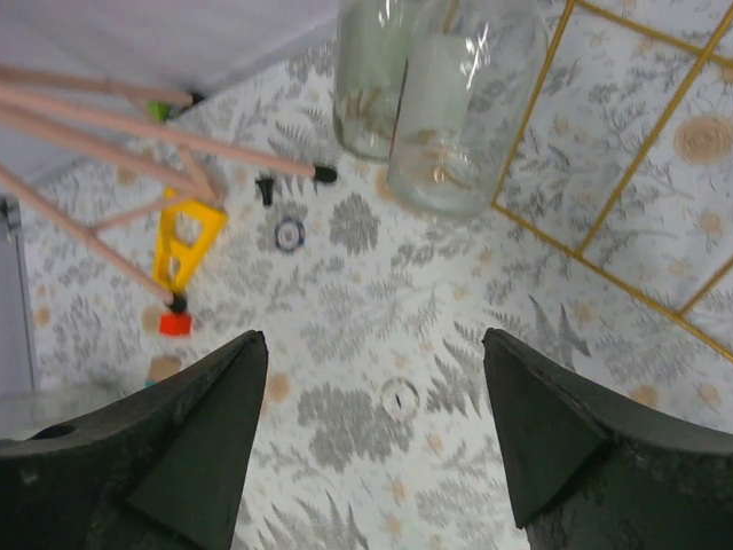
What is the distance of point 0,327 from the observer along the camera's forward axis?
2.587ft

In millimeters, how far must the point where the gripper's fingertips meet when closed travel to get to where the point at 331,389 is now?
377

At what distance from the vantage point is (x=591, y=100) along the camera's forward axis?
1.371 ft

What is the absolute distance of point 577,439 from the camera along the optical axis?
0.078 meters

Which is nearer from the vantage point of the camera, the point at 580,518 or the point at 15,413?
the point at 580,518

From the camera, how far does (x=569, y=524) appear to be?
82 mm

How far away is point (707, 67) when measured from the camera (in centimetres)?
38.2

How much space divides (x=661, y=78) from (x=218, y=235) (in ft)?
1.544

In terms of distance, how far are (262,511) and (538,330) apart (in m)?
0.356

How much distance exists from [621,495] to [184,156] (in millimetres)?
519

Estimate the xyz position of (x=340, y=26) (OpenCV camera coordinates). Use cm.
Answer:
(-2.1, -20.1, 40.3)

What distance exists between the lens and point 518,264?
0.437 metres

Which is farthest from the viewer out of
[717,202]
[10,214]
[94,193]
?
[10,214]

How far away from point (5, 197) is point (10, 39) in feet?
1.382

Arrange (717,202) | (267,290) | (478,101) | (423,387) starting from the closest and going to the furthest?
(478,101), (717,202), (423,387), (267,290)

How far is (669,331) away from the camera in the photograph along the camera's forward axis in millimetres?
383

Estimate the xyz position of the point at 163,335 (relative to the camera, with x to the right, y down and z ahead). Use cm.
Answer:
(-23.9, 7.1, 58.5)

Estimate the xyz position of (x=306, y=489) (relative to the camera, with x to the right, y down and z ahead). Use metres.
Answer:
(-0.063, 0.226, 0.519)

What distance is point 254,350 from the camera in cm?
13.4

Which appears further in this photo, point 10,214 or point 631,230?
point 10,214

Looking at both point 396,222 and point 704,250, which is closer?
point 704,250

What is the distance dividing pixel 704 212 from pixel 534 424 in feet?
1.208

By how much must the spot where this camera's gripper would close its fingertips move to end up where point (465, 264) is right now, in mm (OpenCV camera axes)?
(89, -30, 308)

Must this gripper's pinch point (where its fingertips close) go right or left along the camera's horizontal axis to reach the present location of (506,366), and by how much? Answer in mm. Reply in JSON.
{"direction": "right", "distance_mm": 33}

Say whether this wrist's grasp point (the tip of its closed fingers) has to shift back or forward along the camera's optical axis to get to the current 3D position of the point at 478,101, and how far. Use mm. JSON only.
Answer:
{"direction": "forward", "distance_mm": 181}

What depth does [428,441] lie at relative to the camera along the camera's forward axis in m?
0.464

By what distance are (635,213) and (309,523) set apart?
17.04 inches
